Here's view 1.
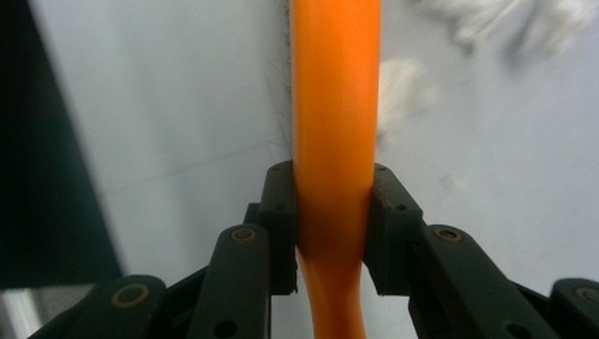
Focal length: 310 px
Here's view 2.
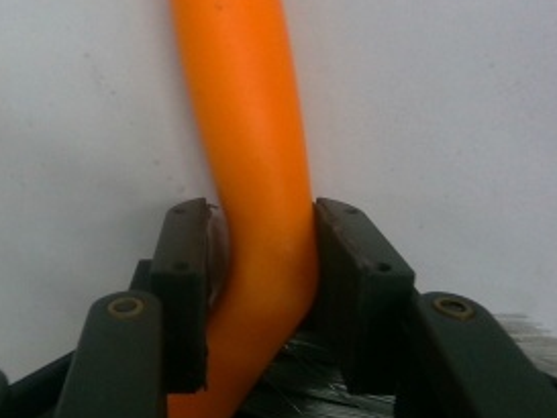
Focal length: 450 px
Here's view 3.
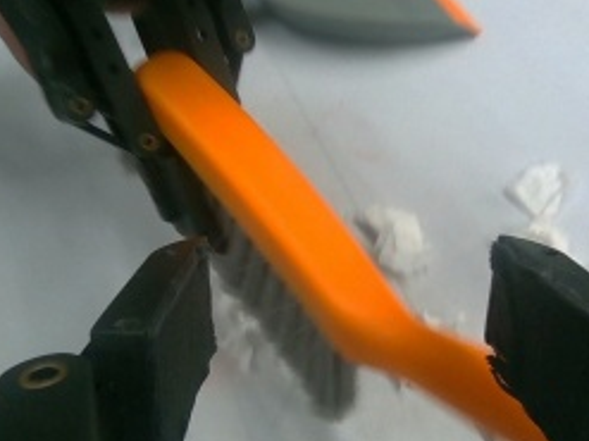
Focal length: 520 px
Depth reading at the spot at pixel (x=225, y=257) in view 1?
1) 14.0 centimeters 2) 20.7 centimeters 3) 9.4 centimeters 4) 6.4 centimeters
4) 6.4 centimeters
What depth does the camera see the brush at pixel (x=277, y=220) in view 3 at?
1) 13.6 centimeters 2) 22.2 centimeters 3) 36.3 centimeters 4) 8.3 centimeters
1) 13.6 centimeters
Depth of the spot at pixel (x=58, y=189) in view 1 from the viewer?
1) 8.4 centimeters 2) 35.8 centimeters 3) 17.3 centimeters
3) 17.3 centimeters
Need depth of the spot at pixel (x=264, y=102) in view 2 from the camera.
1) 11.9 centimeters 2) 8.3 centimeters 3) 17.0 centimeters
2) 8.3 centimeters
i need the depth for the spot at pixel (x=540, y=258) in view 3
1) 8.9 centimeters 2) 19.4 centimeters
1) 8.9 centimeters
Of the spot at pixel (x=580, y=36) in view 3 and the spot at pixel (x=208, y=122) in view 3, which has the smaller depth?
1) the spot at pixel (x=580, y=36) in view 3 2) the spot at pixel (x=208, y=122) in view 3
2) the spot at pixel (x=208, y=122) in view 3
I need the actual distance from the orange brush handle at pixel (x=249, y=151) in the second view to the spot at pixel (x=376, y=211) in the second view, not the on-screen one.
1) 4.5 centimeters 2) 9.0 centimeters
1) 4.5 centimeters
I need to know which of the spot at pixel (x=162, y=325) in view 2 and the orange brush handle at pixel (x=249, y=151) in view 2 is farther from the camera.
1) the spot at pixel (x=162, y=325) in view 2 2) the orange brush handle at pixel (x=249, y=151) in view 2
2) the orange brush handle at pixel (x=249, y=151) in view 2
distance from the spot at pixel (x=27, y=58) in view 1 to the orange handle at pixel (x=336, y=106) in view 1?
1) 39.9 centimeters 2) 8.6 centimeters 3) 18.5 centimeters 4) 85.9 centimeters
3) 18.5 centimeters
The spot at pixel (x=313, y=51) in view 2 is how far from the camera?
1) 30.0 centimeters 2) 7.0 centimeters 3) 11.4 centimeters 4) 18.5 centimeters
3) 11.4 centimeters
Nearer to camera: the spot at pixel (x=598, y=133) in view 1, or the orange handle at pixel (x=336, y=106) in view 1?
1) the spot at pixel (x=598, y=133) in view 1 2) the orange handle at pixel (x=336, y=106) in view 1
2) the orange handle at pixel (x=336, y=106) in view 1
